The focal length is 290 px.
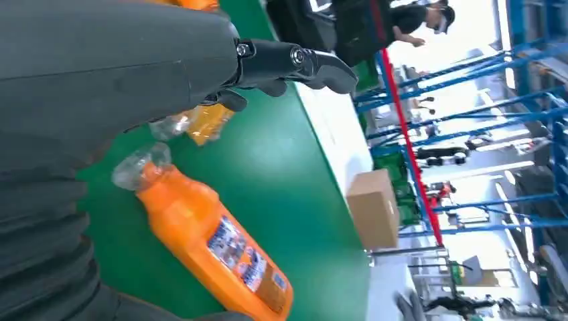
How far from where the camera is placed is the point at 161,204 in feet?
0.965

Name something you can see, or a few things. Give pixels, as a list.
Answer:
- orange bottle (215, 248)

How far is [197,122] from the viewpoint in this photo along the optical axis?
0.386 m
